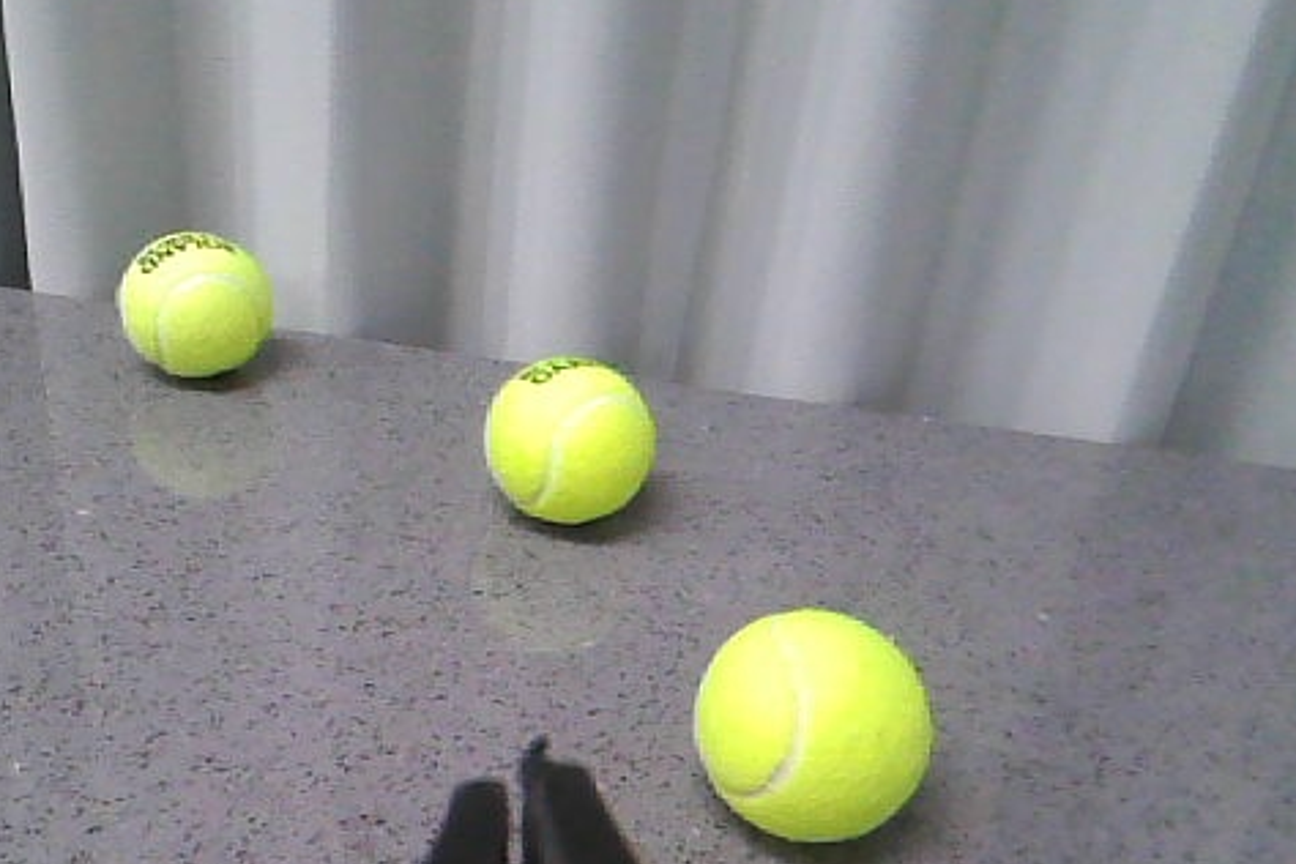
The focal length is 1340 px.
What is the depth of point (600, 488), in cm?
52.1
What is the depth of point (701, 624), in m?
0.49
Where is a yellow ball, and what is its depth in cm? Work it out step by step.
Location: (816, 728)
Edges: (695, 725), (930, 725)
Size in pixels = 930 - 695 = 235 px
Physical size ≈ 6.6 cm
Depth = focal length * physical size / size in pixels = 1340 * 6.6 / 235 = 37.6 cm
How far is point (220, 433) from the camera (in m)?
0.59
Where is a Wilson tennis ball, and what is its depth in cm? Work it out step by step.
Location: (195, 296)
Edges: (118, 304), (272, 304)
Size in pixels = 272 - 118 = 154 px
Physical size ≈ 6.8 cm
Depth = focal length * physical size / size in pixels = 1340 * 6.8 / 154 = 59.2 cm
